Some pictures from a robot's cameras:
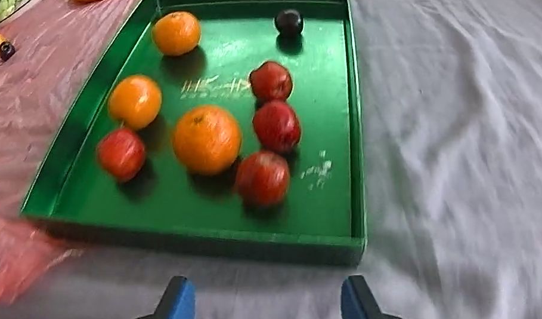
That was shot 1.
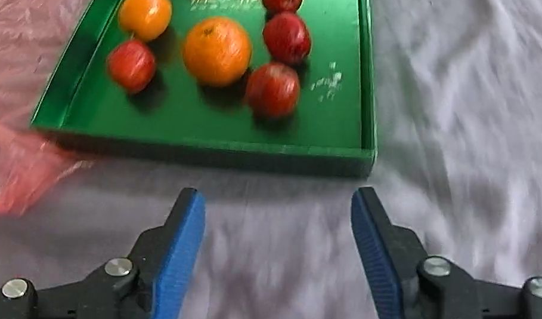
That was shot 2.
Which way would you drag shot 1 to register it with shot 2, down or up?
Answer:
up
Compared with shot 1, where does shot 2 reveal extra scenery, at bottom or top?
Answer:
bottom
